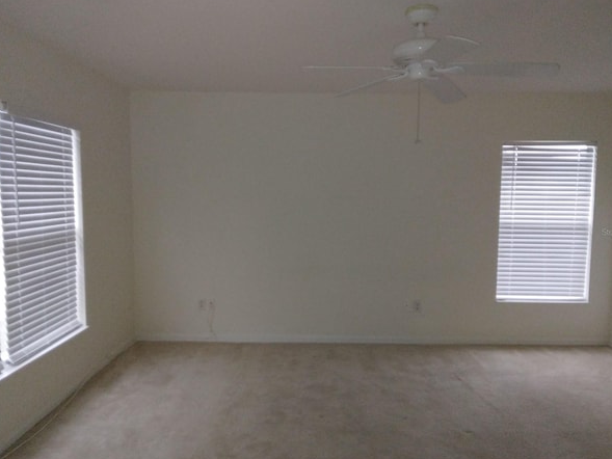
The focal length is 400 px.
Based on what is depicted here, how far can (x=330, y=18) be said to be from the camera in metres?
2.13

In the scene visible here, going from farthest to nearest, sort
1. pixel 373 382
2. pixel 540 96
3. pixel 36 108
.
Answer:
pixel 540 96
pixel 373 382
pixel 36 108

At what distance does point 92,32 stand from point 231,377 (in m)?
2.60

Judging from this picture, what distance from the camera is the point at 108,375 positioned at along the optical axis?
10.5ft

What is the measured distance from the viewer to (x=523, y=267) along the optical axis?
13.0 ft

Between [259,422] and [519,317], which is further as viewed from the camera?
[519,317]

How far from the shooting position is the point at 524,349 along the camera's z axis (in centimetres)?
384

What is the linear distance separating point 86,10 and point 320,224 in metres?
2.49

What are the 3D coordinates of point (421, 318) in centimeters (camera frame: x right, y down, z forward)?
(116, 89, 397)

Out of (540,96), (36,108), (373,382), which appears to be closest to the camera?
(36,108)

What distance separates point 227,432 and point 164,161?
255 cm

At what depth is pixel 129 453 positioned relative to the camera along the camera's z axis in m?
2.25

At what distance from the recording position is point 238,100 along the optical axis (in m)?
3.82

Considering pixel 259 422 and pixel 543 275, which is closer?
pixel 259 422

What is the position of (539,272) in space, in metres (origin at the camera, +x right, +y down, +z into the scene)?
(2.34, 0.43, 3.95)

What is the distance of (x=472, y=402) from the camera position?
9.36 feet

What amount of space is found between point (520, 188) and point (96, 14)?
3.75m

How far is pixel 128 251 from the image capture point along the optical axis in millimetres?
3827

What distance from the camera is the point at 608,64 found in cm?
287

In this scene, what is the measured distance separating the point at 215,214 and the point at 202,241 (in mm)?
301

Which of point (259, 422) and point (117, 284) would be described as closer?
point (259, 422)

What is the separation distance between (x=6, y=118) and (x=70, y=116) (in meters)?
0.64

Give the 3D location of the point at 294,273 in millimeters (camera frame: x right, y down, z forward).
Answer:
(-114, 441, 3952)
